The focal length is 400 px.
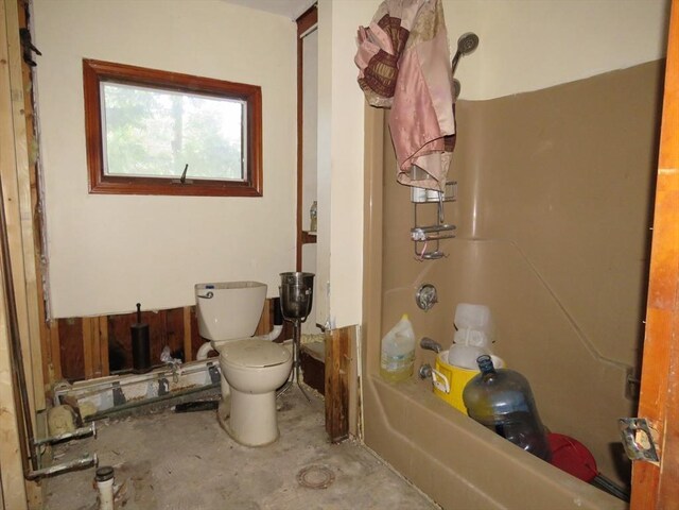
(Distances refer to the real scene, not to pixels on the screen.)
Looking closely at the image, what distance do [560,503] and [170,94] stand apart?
8.59 feet

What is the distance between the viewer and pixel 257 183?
2592 mm

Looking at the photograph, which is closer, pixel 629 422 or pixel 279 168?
pixel 629 422

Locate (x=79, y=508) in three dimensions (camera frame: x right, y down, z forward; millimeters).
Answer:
(-999, 970, 1523)

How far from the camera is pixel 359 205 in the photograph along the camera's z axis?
1814mm

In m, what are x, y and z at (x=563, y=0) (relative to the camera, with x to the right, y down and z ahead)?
(1.00, -1.13, 1.76)

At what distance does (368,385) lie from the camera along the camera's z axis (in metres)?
1.86

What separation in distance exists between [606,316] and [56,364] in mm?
2712

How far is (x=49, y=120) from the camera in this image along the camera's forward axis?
201 cm

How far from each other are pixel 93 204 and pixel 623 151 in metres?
2.54

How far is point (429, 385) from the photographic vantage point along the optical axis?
1.96 meters

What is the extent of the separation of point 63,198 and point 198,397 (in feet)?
4.45

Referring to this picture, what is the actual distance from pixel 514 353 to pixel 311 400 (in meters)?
1.19

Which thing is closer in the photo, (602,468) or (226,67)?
(602,468)

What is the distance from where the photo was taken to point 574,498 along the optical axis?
1139 millimetres

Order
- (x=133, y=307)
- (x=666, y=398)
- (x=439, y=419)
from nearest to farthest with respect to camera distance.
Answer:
(x=666, y=398) → (x=439, y=419) → (x=133, y=307)

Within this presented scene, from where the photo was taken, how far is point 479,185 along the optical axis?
2119mm

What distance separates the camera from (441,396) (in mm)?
1753

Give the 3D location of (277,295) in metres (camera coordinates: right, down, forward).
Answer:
(-0.42, 0.28, 2.71)

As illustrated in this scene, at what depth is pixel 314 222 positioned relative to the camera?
258 cm

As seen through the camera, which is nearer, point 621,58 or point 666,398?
point 666,398

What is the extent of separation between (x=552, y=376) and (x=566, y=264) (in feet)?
1.76

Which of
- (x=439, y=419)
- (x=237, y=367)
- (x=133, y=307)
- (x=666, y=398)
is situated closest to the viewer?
(x=666, y=398)
